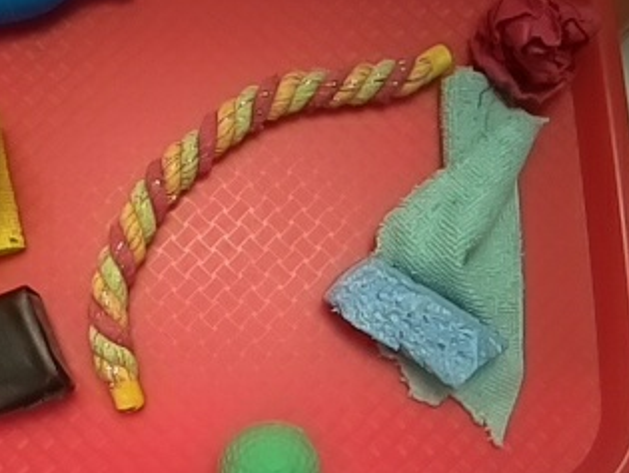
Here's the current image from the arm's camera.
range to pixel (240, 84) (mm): 313
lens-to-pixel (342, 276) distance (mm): 286
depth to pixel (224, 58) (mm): 314
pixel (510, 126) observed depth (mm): 311
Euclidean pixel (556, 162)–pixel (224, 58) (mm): 159
